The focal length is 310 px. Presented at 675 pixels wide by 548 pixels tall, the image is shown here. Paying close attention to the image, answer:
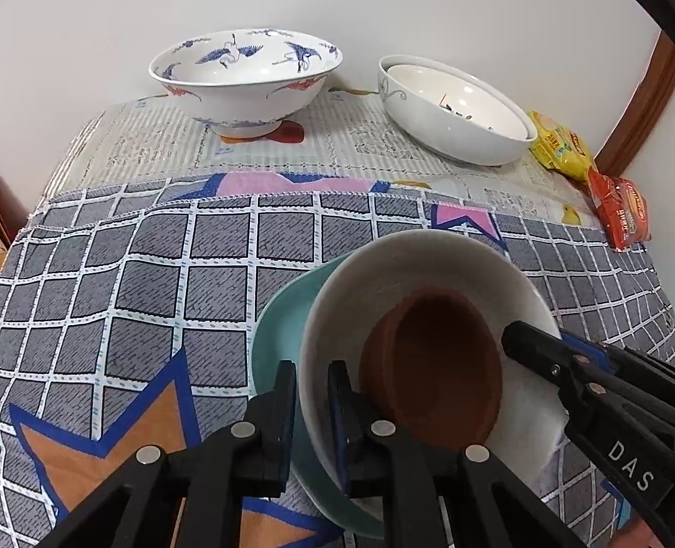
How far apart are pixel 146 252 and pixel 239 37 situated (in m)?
0.279

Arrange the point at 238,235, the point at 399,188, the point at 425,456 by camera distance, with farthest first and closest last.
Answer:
the point at 399,188 > the point at 238,235 > the point at 425,456

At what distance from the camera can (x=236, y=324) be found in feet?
0.544

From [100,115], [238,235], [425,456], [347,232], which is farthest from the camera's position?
[100,115]

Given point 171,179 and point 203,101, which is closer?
point 203,101

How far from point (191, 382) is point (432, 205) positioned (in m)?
0.216

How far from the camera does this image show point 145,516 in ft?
0.124

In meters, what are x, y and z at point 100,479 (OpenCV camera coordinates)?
(-0.115, 0.101, 0.091)

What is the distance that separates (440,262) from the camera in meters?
0.132

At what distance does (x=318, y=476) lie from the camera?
0.101 metres

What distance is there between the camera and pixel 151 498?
43 mm

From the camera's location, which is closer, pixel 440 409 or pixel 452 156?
pixel 440 409

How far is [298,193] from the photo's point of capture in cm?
21.2

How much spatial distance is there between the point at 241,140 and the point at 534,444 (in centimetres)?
31.8

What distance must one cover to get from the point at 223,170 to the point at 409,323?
0.198 metres

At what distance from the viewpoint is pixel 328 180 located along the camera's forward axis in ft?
0.749

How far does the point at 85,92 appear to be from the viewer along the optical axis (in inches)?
10.05

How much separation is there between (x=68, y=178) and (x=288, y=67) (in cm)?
26.4

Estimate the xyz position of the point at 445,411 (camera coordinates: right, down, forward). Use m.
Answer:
(0.047, 0.057, 0.116)

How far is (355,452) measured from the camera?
68 millimetres

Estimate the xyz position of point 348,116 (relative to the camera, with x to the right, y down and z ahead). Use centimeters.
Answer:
(1.5, -18.0, 32.0)

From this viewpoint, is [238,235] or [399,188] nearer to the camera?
[238,235]

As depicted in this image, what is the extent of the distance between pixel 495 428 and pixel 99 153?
15.62 inches
